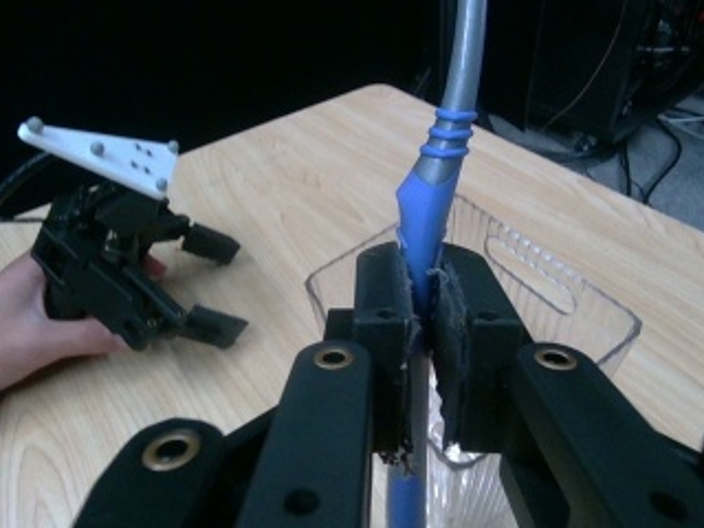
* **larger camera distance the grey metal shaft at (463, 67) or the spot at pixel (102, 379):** The spot at pixel (102, 379)
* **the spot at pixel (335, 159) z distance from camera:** 0.503 m
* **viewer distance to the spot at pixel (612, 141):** 1.406 m
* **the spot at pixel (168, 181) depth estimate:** 0.277 m
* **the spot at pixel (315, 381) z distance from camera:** 0.067 m
